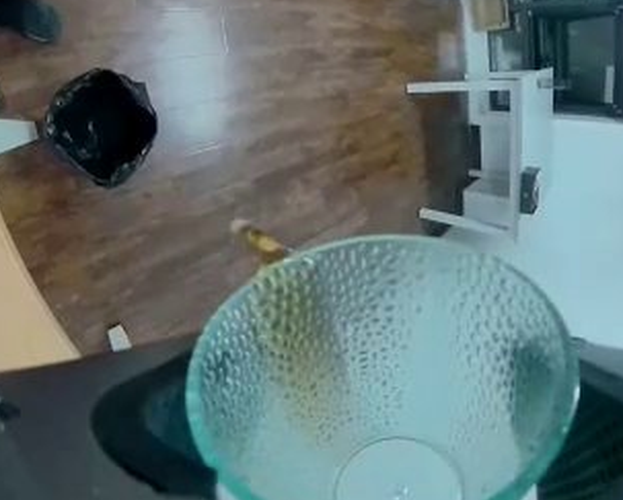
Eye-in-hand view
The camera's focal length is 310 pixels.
A string stretched from the point at (181, 262) to the point at (599, 305) would measure 203 centimeters.
Looking through the camera, the point at (414, 155) is about 190 centimeters away.
As the crow flies, the point at (414, 155) to the point at (97, 147) is 172 centimeters.
The distance from the camera to the point at (599, 305) is 128 centimeters.
The image puts the point at (97, 147) at a depth of 87 centimeters.
The vector from the point at (533, 46) to the point at (515, 83) has a length of 140 centimeters.
